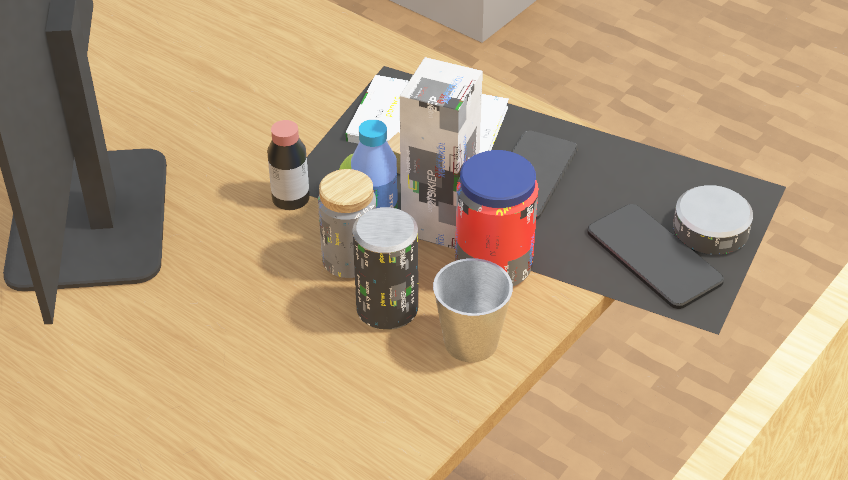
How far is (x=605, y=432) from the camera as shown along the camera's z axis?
2280 millimetres

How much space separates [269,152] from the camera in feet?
5.117

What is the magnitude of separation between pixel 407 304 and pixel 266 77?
0.469 m

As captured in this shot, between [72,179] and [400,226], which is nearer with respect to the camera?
[400,226]

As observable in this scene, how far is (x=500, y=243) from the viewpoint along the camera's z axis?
1456mm

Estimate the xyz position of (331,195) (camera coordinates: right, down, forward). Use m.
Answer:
(-0.096, -0.046, 1.453)

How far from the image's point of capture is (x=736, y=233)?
60.18 inches

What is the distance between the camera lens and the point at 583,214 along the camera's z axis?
1597 millimetres

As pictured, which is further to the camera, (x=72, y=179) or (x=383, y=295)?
(x=72, y=179)

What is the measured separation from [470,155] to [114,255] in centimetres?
40.6

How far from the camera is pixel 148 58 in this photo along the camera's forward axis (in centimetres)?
181.1

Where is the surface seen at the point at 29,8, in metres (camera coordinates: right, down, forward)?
(-0.372, -0.218, 1.316)

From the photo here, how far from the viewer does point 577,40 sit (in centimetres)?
305.5

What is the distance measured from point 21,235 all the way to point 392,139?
52.6 cm

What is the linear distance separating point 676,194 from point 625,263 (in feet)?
0.459

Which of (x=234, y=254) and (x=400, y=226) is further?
(x=234, y=254)

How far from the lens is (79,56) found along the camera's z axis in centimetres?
141.9
